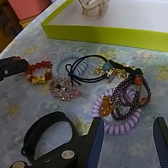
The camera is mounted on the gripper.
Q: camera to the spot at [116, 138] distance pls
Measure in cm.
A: 15.3cm
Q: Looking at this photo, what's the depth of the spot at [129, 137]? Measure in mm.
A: 149mm
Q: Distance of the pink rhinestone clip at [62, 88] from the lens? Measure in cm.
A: 21.1cm
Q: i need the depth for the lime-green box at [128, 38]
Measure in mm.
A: 211mm
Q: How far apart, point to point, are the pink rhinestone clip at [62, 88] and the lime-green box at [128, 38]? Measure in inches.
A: 4.2in
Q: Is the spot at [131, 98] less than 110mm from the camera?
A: no
